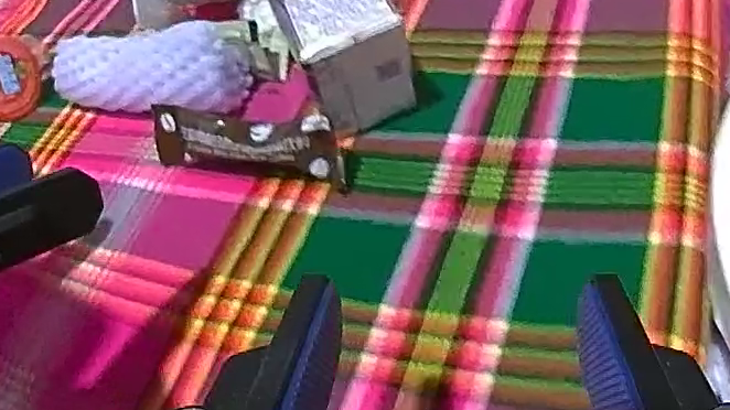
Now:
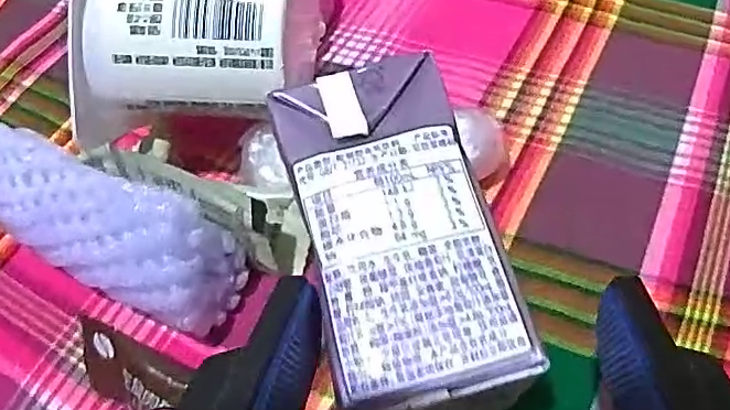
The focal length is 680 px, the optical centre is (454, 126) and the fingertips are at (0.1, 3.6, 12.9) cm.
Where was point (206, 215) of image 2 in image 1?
[223, 40]
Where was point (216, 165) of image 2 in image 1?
[225, 19]
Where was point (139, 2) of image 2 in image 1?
out of view
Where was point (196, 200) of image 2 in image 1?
[216, 32]
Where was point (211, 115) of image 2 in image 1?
out of view
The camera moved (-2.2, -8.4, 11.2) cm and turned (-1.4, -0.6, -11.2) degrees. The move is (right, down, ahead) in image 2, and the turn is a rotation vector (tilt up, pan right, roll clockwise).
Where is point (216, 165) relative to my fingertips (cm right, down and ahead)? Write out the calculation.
Match in image 1: (225, 19)
Lens distortion: small
Without the rotation = (225, 19) rotated by (1.4, 0.6, 11.2) degrees = (259, -40)
Disparity in y = -40 - 165 = -205 px
Pixels from centre = -40 - 126 = -166 px
Depth = (focal length · move down - pixels from centre · move ahead) / disparity = (680 · (-8.4) - (-166) · 11.2) / (-205) = (-5712 - (-1859.2)) / (-205) = -3852.8 / (-205) = 18.8 cm
Right of the camera ≈ -6.9 cm
Down from the camera ≈ 1.1 cm
Offset = (right, down, depth) - fingertips = (-6.9, 1.1, 18.8) - (0.1, 3.6, 12.9) = (-7.0, -2.5, 5.9) cm
Between the fingers? no
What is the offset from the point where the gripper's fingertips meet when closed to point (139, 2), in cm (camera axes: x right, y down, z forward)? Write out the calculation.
Match in image 1: out of view, so can't triangulate
Depth ≈ 16.2 cm
Right of the camera ≈ -8.2 cm
Down from the camera ≈ -3.2 cm
Offset = (right, down, depth) - fingertips = (-8.2, -3.2, 16.2) - (0.1, 3.6, 12.9) = (-8.3, -6.8, 3.3) cm
Between the fingers? no
